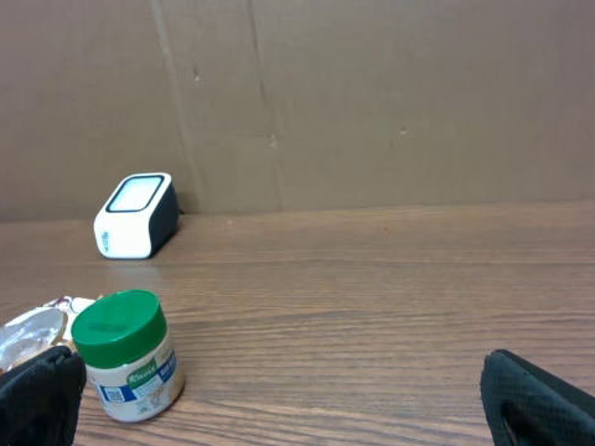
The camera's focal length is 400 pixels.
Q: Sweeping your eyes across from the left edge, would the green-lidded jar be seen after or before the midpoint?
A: before
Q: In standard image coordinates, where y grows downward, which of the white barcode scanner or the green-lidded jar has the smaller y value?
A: the white barcode scanner
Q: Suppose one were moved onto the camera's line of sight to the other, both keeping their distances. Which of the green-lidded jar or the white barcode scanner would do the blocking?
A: the green-lidded jar
